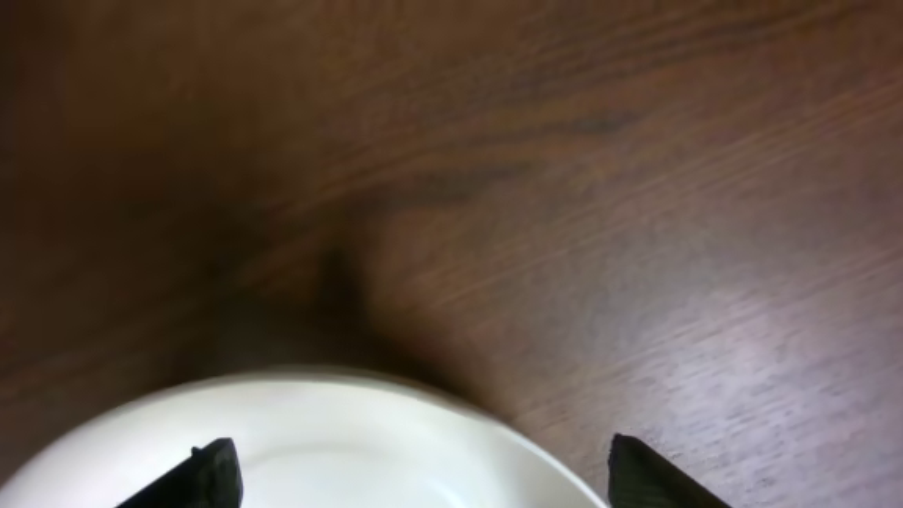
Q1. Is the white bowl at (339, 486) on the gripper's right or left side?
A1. left

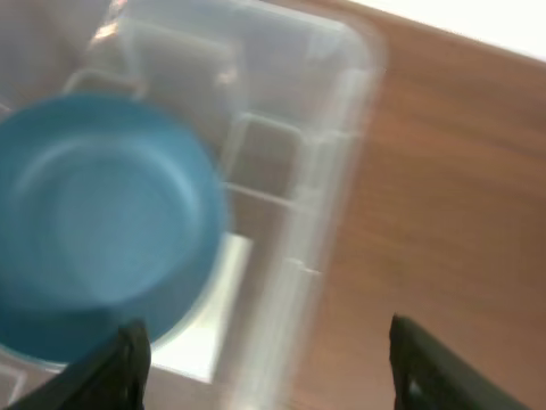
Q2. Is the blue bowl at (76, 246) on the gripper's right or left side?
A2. left

